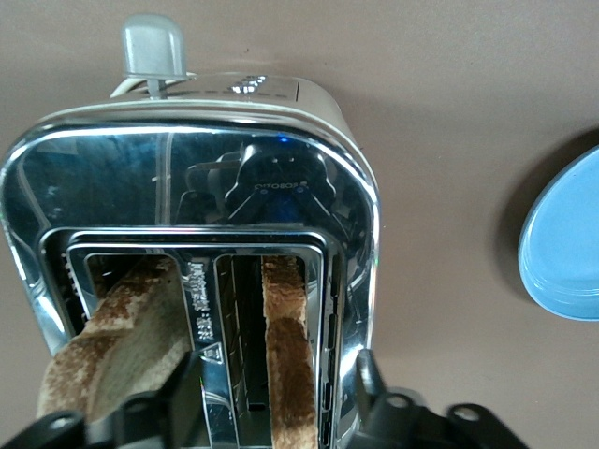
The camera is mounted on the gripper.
Please estimate how far pixel (x=264, y=181) lies from pixel (x=125, y=316). In cm, please. -> About 8.2 cm.
Please estimate how far pixel (x=70, y=151) lies from pixel (x=356, y=224). In cm, please. -> About 10.5 cm.
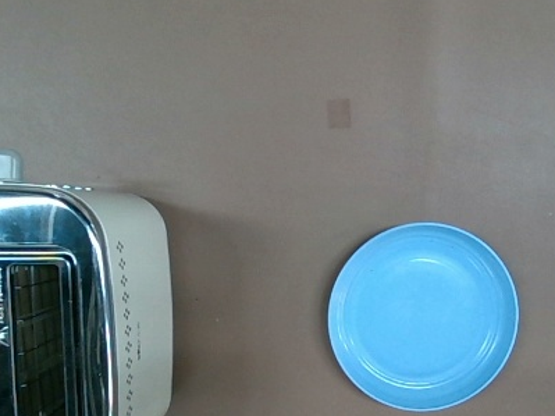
Please estimate how far pixel (x=141, y=329) lies from pixel (x=49, y=359). In cm, please. -> About 7.2 cm.
Please estimate how far pixel (x=132, y=362) lies from pixel (x=281, y=95). In cm, please. -> About 29.8 cm.
